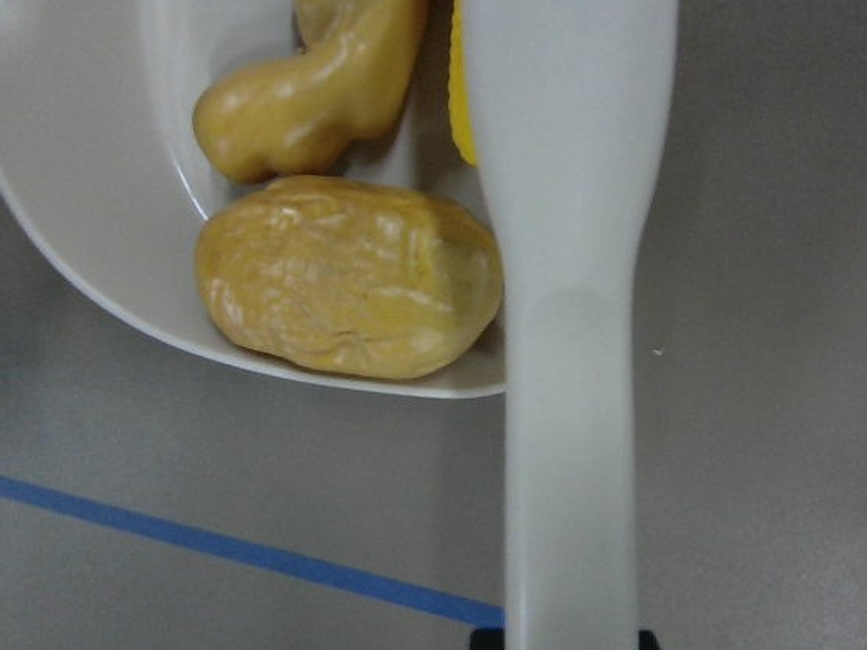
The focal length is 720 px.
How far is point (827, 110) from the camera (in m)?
0.207
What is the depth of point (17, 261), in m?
0.288
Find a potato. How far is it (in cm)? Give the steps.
Position in the image: (331, 274)
Edges: (332, 370), (363, 184)
Apparent span = √((363 - 332)² + (370 - 184)²) = 189 px
Real span ≈ 5.6 cm
Distance = focal length × real span / apparent span = 720 × 5.6 / 189 = 21.3 cm
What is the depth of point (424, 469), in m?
0.261
